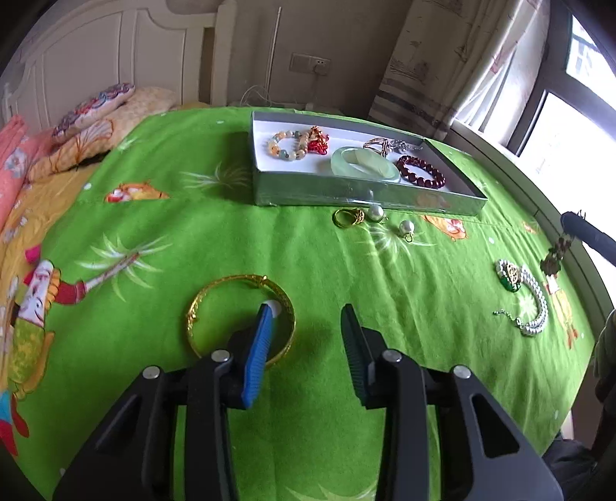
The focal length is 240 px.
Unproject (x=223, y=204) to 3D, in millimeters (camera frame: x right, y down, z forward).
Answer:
(-67, -39, 181)

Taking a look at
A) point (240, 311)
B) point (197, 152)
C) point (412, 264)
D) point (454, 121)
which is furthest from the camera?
point (454, 121)

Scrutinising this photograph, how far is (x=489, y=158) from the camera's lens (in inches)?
18.88

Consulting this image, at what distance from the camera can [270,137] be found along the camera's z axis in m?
0.267

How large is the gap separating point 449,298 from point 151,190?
27.1 cm

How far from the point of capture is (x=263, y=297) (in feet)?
0.449

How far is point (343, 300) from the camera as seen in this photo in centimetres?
14.6

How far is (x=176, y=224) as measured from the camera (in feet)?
0.519

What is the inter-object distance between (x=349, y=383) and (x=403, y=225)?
14.0cm

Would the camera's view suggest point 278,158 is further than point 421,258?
Yes

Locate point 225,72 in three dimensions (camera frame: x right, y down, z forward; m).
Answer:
(-0.332, -0.743, 0.725)

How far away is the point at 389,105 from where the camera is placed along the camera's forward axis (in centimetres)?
72.1

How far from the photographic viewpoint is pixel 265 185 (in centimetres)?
17.2

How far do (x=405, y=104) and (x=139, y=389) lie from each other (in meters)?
0.969

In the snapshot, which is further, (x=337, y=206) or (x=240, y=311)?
(x=337, y=206)

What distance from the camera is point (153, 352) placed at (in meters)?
0.100

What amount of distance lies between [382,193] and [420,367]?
0.536 feet

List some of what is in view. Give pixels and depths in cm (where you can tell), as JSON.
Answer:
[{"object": "grey tray", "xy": [369, 195], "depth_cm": 19.9}, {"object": "gold bangle", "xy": [240, 320]}, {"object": "gold ring", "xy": [347, 217]}, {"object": "jade bangle", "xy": [364, 163]}, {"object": "green pendant", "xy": [511, 279]}, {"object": "pale bead bracelet", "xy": [287, 144]}]
